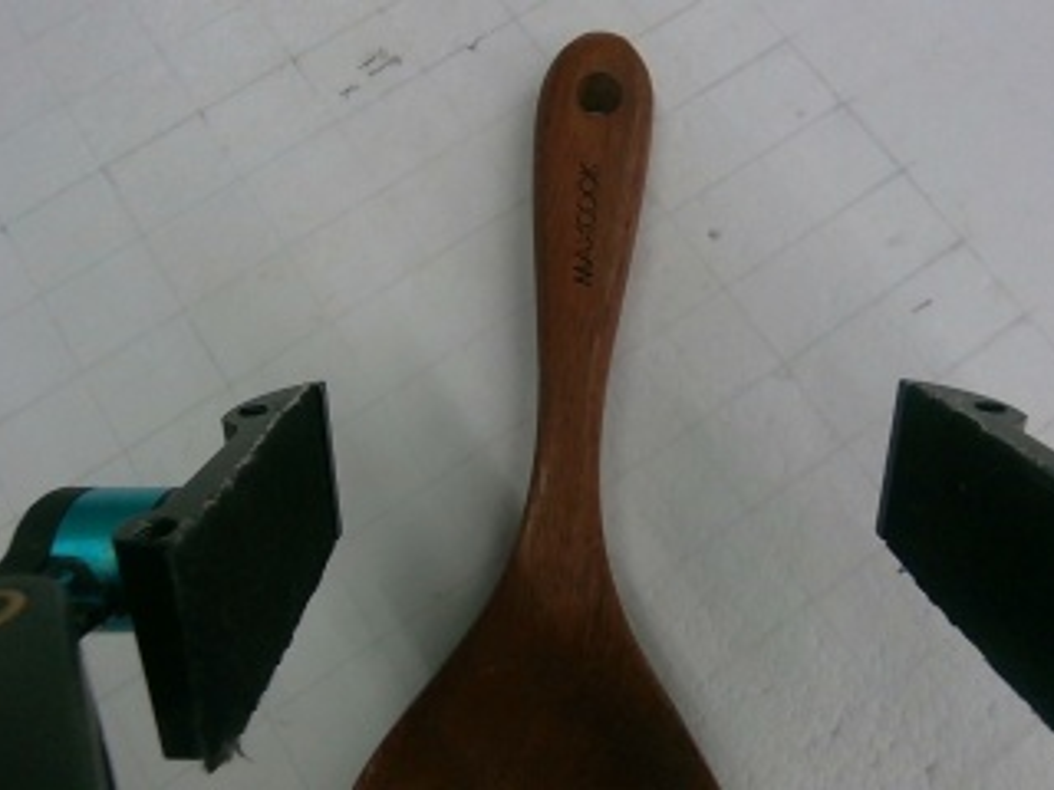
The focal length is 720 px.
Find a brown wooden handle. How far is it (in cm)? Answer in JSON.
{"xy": [594, 100], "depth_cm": 14.5}
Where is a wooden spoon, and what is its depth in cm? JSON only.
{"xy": [545, 712], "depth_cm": 12.1}
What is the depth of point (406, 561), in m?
0.135
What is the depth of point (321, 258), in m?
0.148
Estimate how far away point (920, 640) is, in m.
0.129
